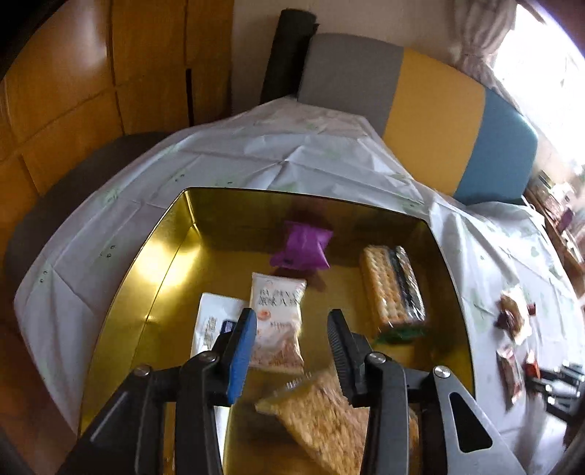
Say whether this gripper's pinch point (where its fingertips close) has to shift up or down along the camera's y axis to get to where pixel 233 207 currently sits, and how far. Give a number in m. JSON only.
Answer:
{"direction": "up", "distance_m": 0.086}

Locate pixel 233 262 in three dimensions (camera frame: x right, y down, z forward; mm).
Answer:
(-57, 8, 220)

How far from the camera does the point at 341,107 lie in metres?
0.721

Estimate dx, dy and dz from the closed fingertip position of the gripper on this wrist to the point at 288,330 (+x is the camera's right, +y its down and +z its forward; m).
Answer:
(-0.002, 0.023, 0.036)

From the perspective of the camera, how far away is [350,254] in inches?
9.35

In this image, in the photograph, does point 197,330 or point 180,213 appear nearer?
point 197,330

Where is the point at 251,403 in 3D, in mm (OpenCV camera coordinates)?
(-29, 110, 138)

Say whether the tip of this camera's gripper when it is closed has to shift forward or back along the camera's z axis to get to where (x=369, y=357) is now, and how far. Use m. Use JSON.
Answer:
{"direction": "back", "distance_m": 0.055}

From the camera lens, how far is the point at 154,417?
0.161ft

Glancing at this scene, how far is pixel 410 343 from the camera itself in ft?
0.579

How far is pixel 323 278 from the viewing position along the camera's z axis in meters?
0.215

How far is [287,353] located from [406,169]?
34.46 inches

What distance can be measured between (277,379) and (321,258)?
112 mm

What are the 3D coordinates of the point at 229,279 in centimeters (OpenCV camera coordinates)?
(-5.9, 2.3, 20.7)

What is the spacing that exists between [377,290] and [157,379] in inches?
6.89

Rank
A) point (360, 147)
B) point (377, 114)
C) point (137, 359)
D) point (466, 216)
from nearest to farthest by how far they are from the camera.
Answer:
1. point (137, 359)
2. point (466, 216)
3. point (360, 147)
4. point (377, 114)

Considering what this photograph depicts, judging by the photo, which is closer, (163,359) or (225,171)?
(163,359)

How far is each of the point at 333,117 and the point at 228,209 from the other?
0.567m

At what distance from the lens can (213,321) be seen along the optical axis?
17.1cm

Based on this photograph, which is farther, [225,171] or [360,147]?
[360,147]

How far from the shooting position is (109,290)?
182 millimetres

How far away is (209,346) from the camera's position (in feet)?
0.512

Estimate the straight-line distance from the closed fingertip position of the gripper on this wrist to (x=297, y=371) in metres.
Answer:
0.056

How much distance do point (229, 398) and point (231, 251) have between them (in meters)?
0.178

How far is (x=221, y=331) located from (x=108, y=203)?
0.297 m

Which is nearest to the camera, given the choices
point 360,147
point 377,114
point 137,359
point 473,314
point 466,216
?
point 137,359

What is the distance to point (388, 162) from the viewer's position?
42.9 centimetres
